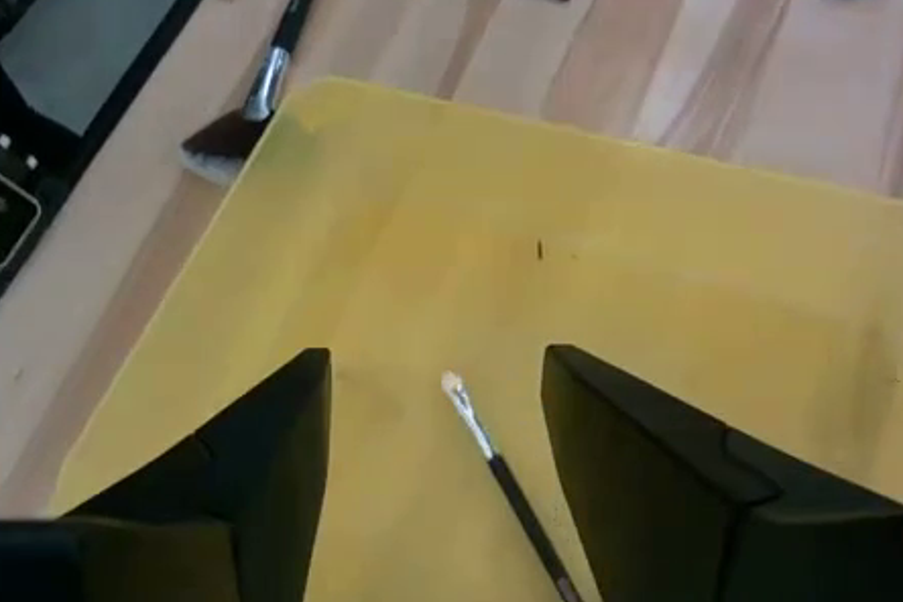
Query: How far off are the gripper fingertips from the thin dark-handled paintbrush at (218,145)?
Result: 258 millimetres
